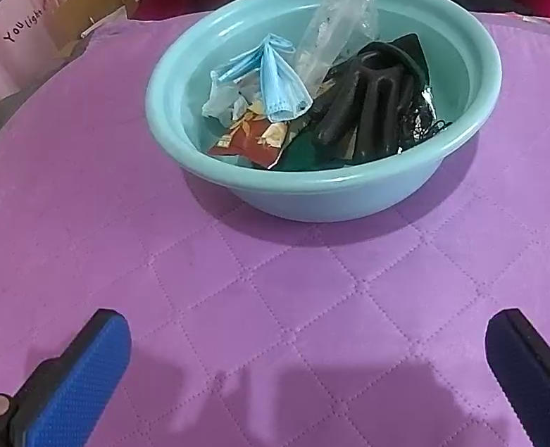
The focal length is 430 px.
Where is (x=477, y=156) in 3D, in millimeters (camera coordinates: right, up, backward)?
(167, 53, -327)

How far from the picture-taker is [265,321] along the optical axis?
0.29 metres

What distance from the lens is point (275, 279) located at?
0.31m

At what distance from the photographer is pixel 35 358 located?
11.83 inches

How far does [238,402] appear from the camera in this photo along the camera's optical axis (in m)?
0.26

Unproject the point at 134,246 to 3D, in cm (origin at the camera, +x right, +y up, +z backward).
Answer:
(-11.6, -2.0, -34.6)

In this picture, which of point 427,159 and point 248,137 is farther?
point 248,137

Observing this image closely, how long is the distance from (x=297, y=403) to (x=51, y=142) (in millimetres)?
388

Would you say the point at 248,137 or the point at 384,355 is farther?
the point at 248,137

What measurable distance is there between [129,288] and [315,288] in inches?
5.66

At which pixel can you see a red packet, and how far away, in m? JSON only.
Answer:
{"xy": [249, 140], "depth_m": 0.314}

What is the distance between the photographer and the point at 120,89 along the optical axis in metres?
0.48

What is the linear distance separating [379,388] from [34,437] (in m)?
0.21

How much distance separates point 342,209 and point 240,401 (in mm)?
141

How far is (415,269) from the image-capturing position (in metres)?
0.29

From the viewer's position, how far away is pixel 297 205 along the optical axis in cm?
27.6

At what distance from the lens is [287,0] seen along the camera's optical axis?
0.38 m

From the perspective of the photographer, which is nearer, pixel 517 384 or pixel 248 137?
pixel 517 384
